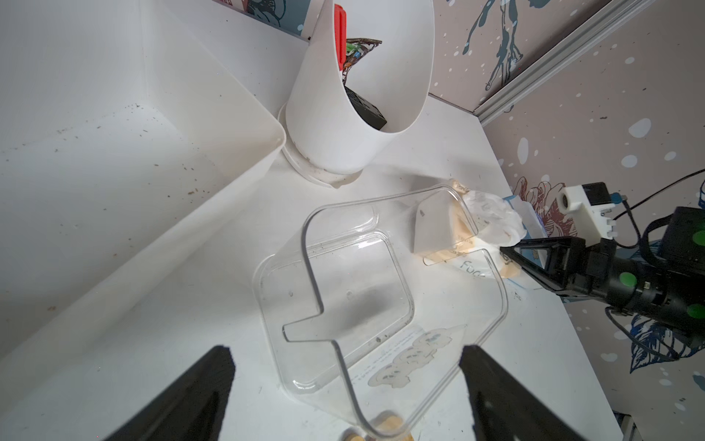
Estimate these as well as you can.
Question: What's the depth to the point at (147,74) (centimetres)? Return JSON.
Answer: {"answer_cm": 19.8}

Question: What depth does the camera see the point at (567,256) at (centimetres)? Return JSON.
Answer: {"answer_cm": 30.2}

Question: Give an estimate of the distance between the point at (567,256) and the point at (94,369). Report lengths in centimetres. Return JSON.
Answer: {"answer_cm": 44.8}

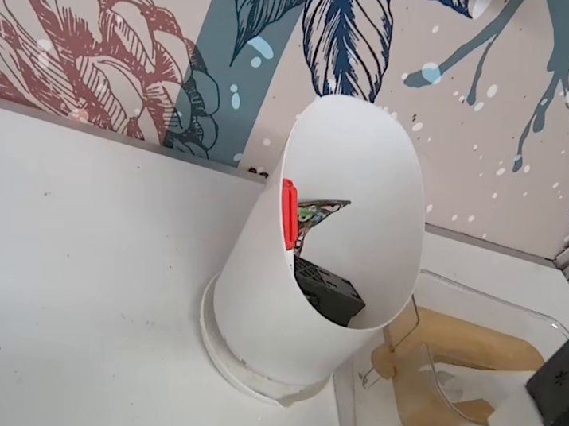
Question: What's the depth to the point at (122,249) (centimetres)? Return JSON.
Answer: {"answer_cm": 41.6}

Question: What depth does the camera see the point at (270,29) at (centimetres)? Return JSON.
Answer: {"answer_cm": 53.6}

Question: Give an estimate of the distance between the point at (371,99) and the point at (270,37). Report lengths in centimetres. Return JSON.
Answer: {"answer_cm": 13.9}

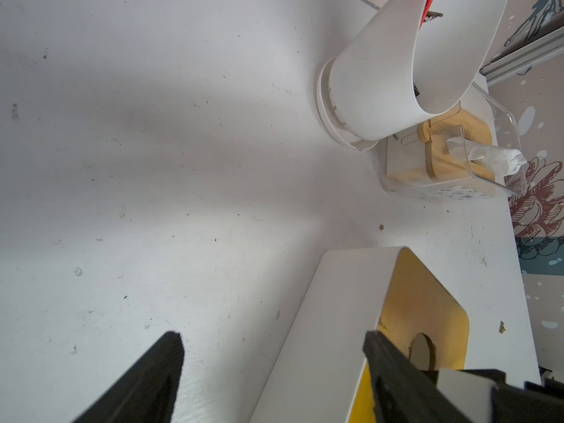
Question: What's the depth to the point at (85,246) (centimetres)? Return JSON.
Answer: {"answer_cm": 16.7}

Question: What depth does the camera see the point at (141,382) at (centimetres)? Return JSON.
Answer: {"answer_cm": 6.7}

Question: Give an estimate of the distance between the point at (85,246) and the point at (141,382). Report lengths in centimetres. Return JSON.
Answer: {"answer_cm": 14.4}

